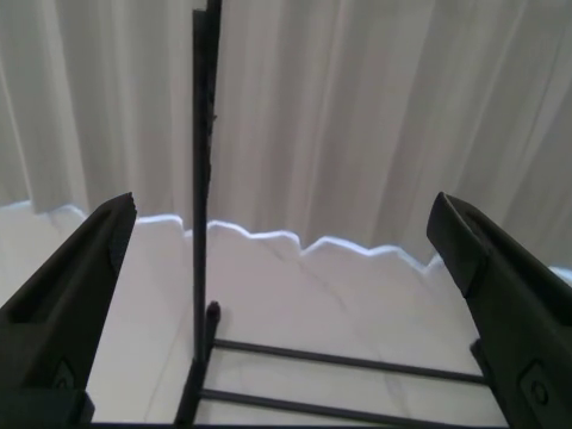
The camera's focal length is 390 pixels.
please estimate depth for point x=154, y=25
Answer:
Point x=154, y=25 sits about 108.3 centimeters away.
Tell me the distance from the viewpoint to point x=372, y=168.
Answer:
Roughly 126.9 centimeters.
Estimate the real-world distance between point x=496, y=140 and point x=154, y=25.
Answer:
About 105.3 centimeters.
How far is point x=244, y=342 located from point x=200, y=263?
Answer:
About 39.0 centimeters apart.
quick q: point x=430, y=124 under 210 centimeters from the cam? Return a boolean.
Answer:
True
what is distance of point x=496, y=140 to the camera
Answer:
Roughly 119.5 centimeters.
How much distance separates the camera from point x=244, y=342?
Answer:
The depth is 99.3 centimeters.
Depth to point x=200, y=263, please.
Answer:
Roughly 69.1 centimeters.
